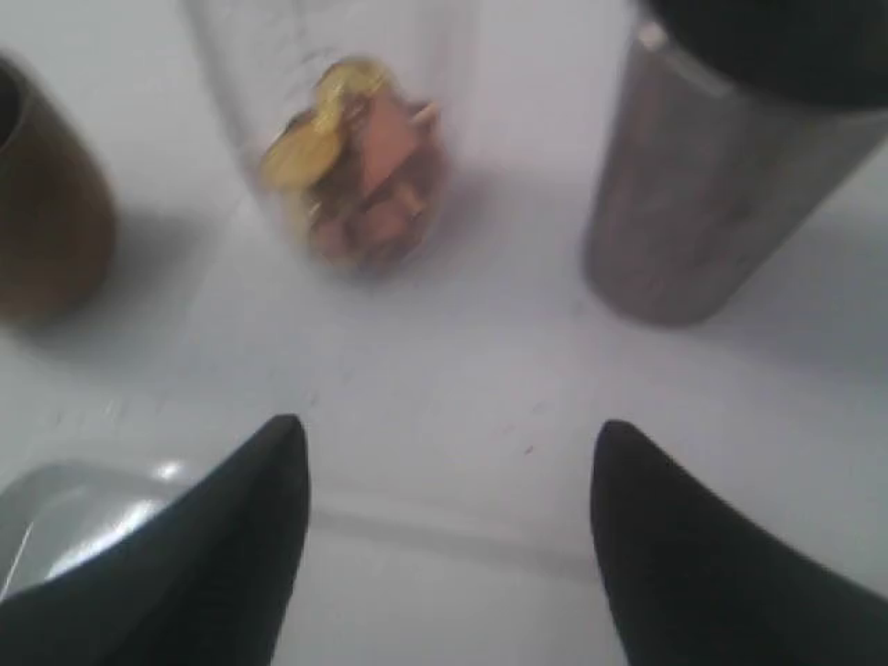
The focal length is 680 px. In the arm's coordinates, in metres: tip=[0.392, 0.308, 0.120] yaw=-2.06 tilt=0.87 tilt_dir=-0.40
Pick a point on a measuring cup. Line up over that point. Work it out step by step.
Measuring cup: at (347, 154)
Spot straight below the gripper: (475, 586)
Offset right in the image ≈ -0.038 m
Offset up in the image ≈ 0.126 m
Image right, in the arm's axes = (cos(yaw), sin(yaw)) = (cos(-2.06), sin(-2.06)) = (-0.470, -0.883)
Image up, in the arm's axes = (-sin(yaw), cos(yaw)) = (0.883, -0.470)
Move = offset right × image right + offset up × image up = -0.038 × (-0.470, -0.883) + 0.126 × (0.883, -0.470) = (0.129, -0.026) m
Goal = tip + move = (0.392, 0.308) + (0.129, -0.026) = (0.521, 0.282) m
Length of the move = √(0.129² + (-0.026)²) = 0.132 m
Already lined up (within 0.02 m)? 0.132 ≥ 0.02, so no
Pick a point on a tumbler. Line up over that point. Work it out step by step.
Tumbler: at (722, 181)
Spot straight below the gripper: (475, 586)
Offset right in the image ≈ 0.073 m
Offset up in the image ≈ 0.093 m
Image right, in the arm's axes = (cos(yaw), sin(yaw)) = (cos(-2.06), sin(-2.06)) = (-0.470, -0.883)
Image up, in the arm's axes = (-sin(yaw), cos(yaw)) = (0.883, -0.470)
Move = offset right × image right + offset up × image up = 0.073 × (-0.470, -0.883) + 0.093 × (0.883, -0.470) = (0.048, -0.108) m
Goal = tip + move = (0.392, 0.308) + (0.048, -0.108) = (0.440, 0.200) m
Length of the move = √(0.048² + (-0.108)²) = 0.118 m
Already lined up (within 0.02 m)? 0.118 ≥ 0.02, so no
